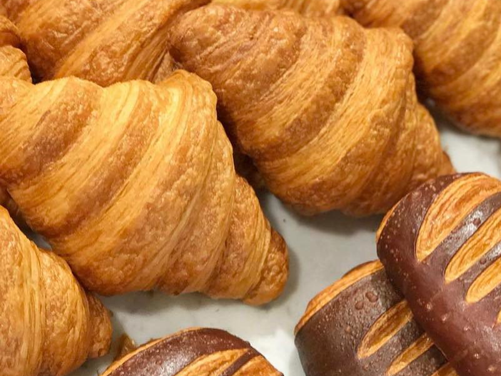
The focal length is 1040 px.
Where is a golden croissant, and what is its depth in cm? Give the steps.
Position in the image: (316, 104)
Edge pixels: (184, 16), (433, 176)
Span in pixels = sqrt((433 - 184)^2 + (176 - 16)^2) = 296 px
Real span ≈ 13.5 cm
Depth = focal length * real span / span in pixels = 1040 * 13.5 / 296 = 47.4 cm
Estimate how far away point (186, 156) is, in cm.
43.5
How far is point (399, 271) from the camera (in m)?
0.438
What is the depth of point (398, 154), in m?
0.487
